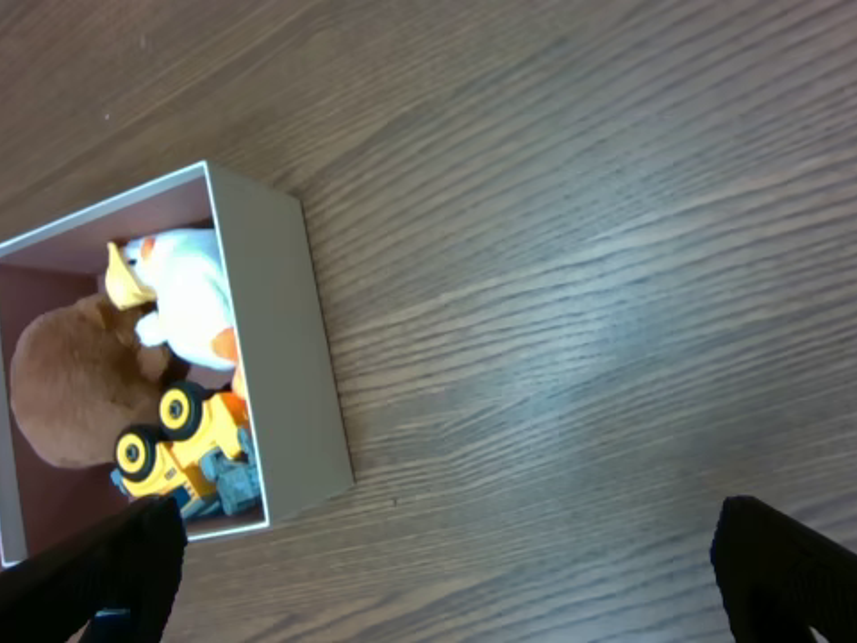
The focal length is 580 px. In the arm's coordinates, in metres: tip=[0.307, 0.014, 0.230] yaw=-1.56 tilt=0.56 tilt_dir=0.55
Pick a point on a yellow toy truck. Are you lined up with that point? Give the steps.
Yellow toy truck: pixel (184, 458)
Spot straight below the gripper: (574, 402)
Error right in the picture ≈ -0.218 m
Error up in the picture ≈ -0.037 m
Picture right, in the arm's axes = (cos(yaw), sin(yaw)) = (cos(-1.56), sin(-1.56)) = (0.011, -1.000)
Picture up, in the arm's axes = (-sin(yaw), cos(yaw)) = (1.000, 0.011)
Move = error right × picture right + error up × picture up = -0.218 × (0.011, -1.000) + (-0.037) × (1.000, 0.011) = (-0.039, 0.218) m
Target = tip + move = (0.307, 0.014) + (-0.039, 0.218) = (0.268, 0.232) m
Distance to move = √((-0.039)² + 0.218²) = 0.221 m
Lined up (within 0.02 m)? 0.221 ≥ 0.02, so no
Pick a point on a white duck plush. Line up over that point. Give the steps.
White duck plush: pixel (165, 268)
Spot straight below the gripper: (574, 402)
Error right in the picture ≈ -0.235 m
Error up in the picture ≈ 0.076 m
Picture right, in the arm's axes = (cos(yaw), sin(yaw)) = (cos(-1.56), sin(-1.56)) = (0.011, -1.000)
Picture up, in the arm's axes = (-sin(yaw), cos(yaw)) = (1.000, 0.011)
Move = error right × picture right + error up × picture up = -0.235 × (0.011, -1.000) + 0.076 × (1.000, 0.011) = (0.073, 0.236) m
Target = tip + move = (0.307, 0.014) + (0.073, 0.236) = (0.380, 0.250) m
Distance to move = √(0.073² + 0.236²) = 0.247 m
Lined up to begin with (within 0.02 m)? 0.247 ≥ 0.02, so no
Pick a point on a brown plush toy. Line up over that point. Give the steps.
Brown plush toy: pixel (84, 375)
Spot straight below the gripper: (574, 402)
Error right in the picture ≈ -0.283 m
Error up in the picture ≈ 0.011 m
Picture right, in the arm's axes = (cos(yaw), sin(yaw)) = (cos(-1.56), sin(-1.56)) = (0.011, -1.000)
Picture up, in the arm's axes = (-sin(yaw), cos(yaw)) = (1.000, 0.011)
Move = error right × picture right + error up × picture up = -0.283 × (0.011, -1.000) + 0.011 × (1.000, 0.011) = (0.008, 0.283) m
Target = tip + move = (0.307, 0.014) + (0.008, 0.283) = (0.315, 0.297) m
Distance to move = √(0.008² + 0.283²) = 0.283 m
Lined up to begin with (within 0.02 m)? 0.283 ≥ 0.02, so no
